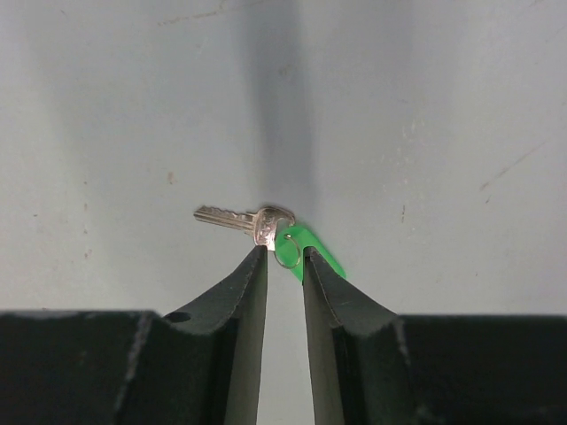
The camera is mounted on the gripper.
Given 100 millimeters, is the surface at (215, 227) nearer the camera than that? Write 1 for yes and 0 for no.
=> 0
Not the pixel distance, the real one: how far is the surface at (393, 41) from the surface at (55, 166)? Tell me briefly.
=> Best guess: 182 millimeters.
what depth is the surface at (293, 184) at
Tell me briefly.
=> Close to 175 millimeters.
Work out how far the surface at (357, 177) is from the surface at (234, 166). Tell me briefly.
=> Around 62 millimeters.
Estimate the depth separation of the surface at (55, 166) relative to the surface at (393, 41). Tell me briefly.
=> My estimate is 38 millimeters.
